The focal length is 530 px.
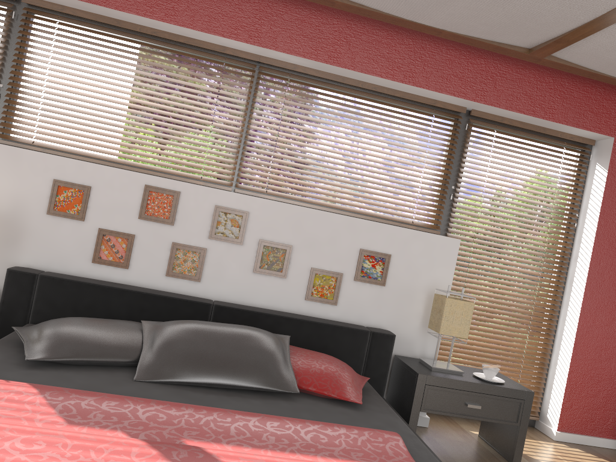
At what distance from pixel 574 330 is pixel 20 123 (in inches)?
150

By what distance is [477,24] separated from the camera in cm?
291

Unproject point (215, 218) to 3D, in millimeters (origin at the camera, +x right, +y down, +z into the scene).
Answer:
(-538, -75, 3107)

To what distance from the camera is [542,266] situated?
12.3ft

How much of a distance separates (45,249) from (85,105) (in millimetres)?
921

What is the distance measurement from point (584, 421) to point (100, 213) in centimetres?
344

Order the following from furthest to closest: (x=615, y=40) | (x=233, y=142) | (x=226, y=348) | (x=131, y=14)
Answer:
(x=233, y=142) → (x=131, y=14) → (x=615, y=40) → (x=226, y=348)

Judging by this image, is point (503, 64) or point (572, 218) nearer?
point (503, 64)

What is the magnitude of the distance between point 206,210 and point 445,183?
1.63m

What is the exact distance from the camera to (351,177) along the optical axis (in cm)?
353

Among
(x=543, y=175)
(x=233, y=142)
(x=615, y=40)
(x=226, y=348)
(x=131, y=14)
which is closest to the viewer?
(x=226, y=348)

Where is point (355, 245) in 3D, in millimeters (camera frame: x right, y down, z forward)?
(288, 90, 3259)

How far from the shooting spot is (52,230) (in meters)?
2.97

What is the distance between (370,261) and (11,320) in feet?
6.60

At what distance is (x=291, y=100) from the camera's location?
351cm

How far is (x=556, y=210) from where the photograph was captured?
3.85 meters

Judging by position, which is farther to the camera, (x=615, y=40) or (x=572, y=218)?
(x=572, y=218)

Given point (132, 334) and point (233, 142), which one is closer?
point (132, 334)

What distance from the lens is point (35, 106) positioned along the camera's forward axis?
321 centimetres

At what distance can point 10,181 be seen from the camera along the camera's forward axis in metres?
2.93

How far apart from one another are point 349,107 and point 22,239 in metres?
2.15

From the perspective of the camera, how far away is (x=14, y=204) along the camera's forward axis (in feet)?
9.63

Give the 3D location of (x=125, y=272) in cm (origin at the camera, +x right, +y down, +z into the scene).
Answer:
(-104, 24, 304)
